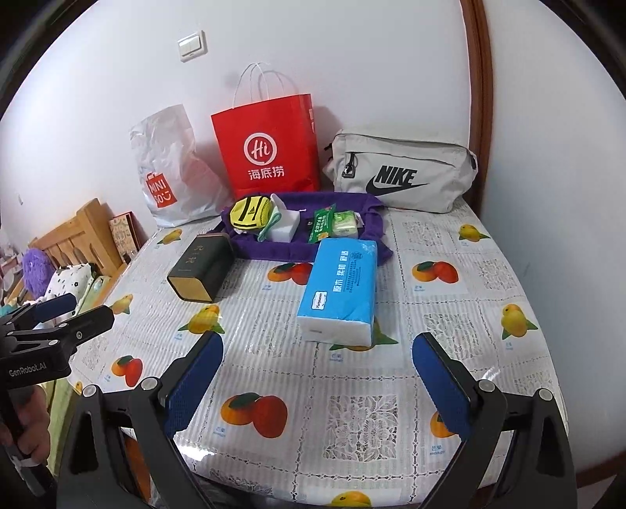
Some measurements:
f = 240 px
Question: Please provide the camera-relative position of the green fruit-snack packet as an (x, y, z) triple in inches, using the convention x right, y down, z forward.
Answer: (0.4, -3.9, 19.7)

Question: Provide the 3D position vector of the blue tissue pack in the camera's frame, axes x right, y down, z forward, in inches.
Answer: (0.8, 2.0, 10.7)

